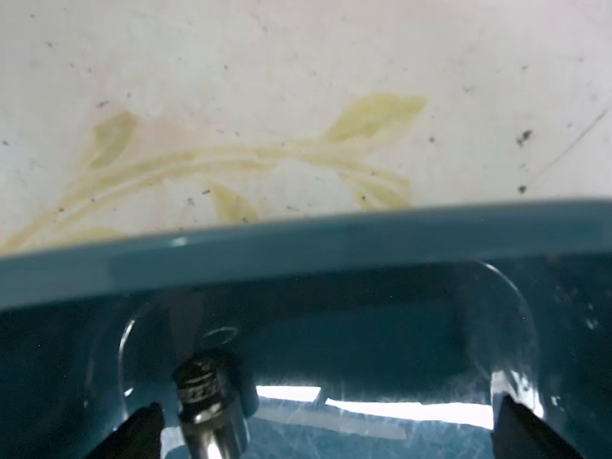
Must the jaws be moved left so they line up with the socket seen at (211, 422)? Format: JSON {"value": true}
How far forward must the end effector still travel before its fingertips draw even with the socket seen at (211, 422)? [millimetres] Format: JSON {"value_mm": 7}
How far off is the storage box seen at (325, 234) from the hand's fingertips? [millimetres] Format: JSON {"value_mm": 73}
